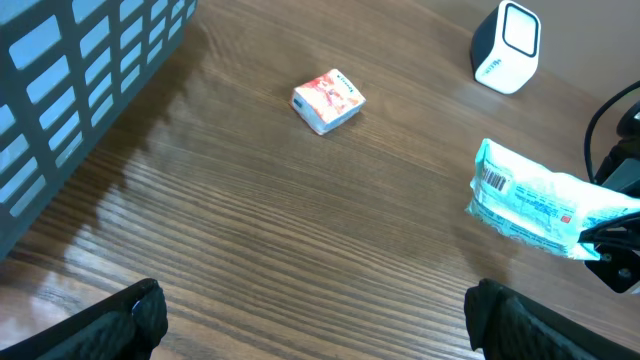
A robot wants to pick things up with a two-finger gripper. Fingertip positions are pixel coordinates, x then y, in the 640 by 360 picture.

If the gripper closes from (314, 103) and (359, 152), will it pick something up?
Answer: No

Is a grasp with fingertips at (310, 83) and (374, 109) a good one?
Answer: No

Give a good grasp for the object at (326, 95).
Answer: [[293, 83], [343, 140]]

